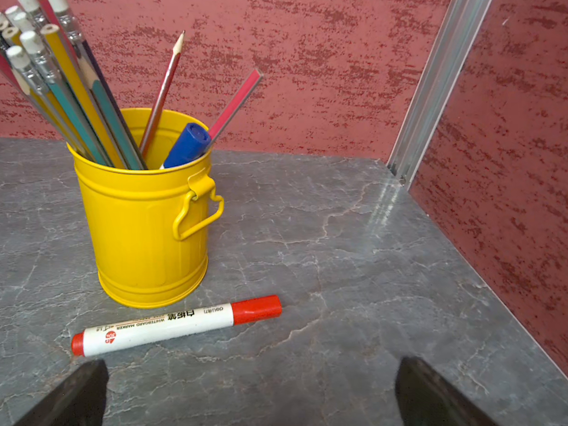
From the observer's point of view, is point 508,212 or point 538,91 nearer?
point 538,91

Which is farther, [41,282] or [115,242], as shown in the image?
[41,282]

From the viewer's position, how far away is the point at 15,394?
17.5 cm

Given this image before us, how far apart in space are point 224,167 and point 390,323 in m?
0.267

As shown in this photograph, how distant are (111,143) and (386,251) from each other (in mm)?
275

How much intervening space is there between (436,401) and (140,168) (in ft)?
0.584

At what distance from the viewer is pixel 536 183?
34.1 cm

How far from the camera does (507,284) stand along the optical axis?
0.373 meters

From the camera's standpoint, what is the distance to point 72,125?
0.146 metres

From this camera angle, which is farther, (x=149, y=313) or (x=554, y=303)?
(x=554, y=303)

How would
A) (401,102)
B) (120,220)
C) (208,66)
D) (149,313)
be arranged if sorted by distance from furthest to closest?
(401,102), (208,66), (149,313), (120,220)

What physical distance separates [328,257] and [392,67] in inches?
11.76

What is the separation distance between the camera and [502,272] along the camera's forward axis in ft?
1.241

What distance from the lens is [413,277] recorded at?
0.314 metres

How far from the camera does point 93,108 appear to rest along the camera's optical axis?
0.476ft

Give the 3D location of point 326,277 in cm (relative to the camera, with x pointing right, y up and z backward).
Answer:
(3.7, -5.5, -29.4)

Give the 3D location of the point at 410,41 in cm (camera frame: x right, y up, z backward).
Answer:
(17.2, 22.3, -44.7)

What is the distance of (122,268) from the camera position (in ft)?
0.675

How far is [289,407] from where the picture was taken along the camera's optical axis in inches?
7.97

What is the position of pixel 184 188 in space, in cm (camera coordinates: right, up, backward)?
(-6.3, 1.4, -18.7)

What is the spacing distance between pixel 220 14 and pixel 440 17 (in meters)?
0.297

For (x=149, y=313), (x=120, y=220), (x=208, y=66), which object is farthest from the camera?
(x=208, y=66)

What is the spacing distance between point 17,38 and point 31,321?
185 mm
